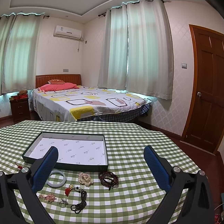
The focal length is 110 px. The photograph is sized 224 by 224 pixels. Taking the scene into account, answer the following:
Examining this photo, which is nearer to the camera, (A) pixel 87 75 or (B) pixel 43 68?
(B) pixel 43 68

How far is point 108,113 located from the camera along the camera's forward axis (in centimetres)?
102.1

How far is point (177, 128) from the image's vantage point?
1.535 metres

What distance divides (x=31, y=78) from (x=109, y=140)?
246.3 centimetres

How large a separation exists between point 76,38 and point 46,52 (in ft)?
3.394

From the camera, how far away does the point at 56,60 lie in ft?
7.662

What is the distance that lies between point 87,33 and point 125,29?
4.820 ft

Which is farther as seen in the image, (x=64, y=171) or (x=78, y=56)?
(x=78, y=56)

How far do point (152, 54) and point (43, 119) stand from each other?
2.021 meters

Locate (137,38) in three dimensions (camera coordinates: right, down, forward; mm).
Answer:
(513, -1372, 1599)

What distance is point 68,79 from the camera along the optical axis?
2.708 m

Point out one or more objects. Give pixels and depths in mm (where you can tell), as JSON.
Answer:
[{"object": "wooden door", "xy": [210, 89]}, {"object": "empty shallow dark-rimmed box", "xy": [66, 166], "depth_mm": 290}, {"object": "ring", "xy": [62, 203]}, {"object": "pale jade bangle", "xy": [56, 178]}, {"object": "black cord pendant", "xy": [83, 195]}, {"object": "pearl strand", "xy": [85, 179]}]

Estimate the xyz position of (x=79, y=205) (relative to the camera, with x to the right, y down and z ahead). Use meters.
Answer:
(-0.074, 0.231, 0.175)

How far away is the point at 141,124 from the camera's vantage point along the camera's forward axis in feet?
6.484

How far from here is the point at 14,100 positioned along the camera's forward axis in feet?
4.787

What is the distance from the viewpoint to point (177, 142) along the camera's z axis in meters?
1.482

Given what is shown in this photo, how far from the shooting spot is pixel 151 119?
1837 mm
